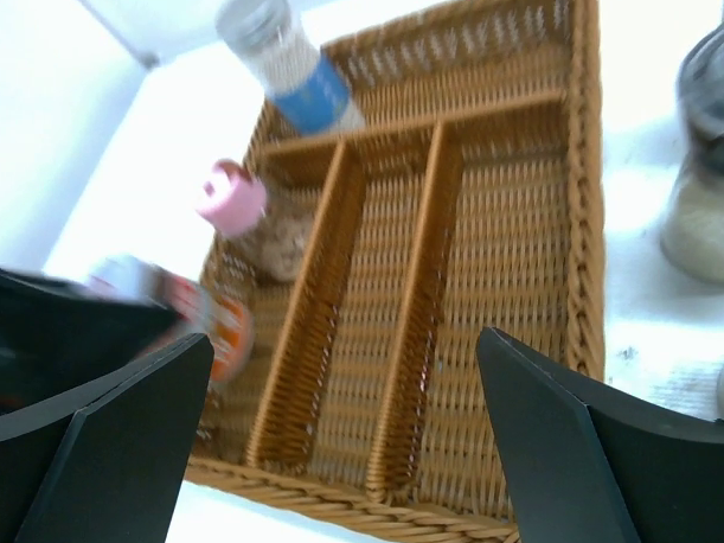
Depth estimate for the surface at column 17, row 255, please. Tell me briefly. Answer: Looks like 67.5 centimeters.
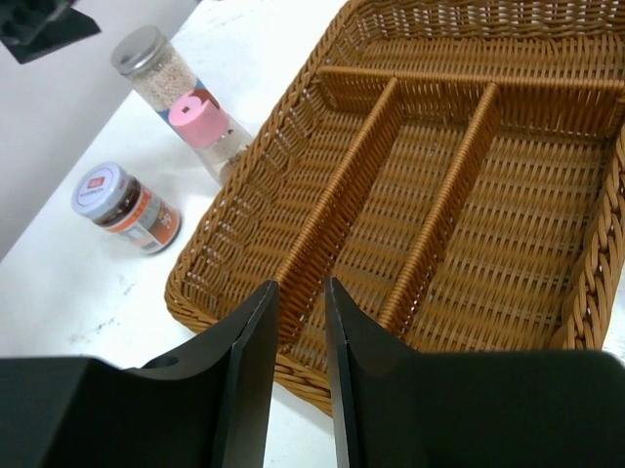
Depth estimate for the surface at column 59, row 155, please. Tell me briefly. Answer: Looks like 64.2 centimeters.
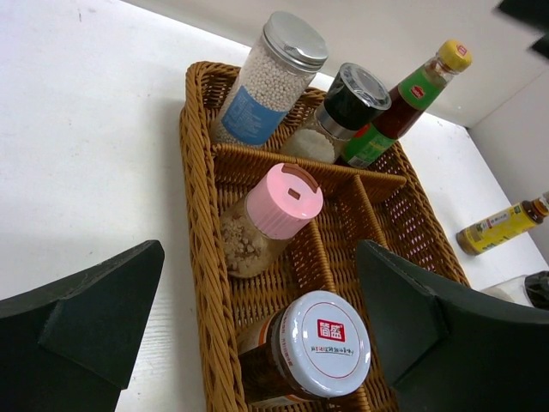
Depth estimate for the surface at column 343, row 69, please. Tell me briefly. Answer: Looks like 32.1 centimeters.
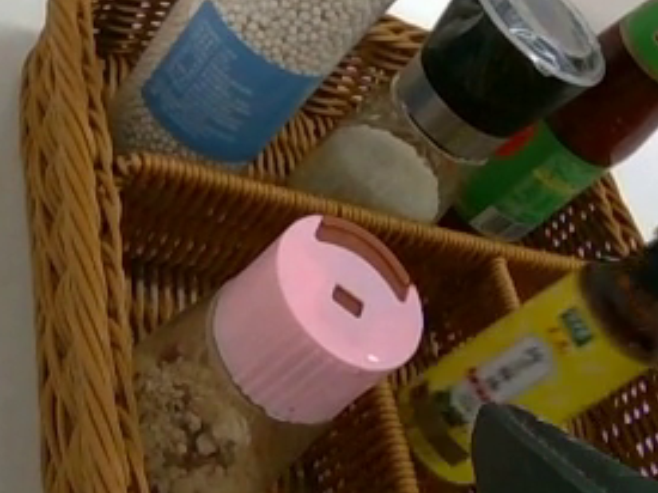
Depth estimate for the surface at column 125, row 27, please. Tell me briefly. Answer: Looks like 40.2 centimeters.
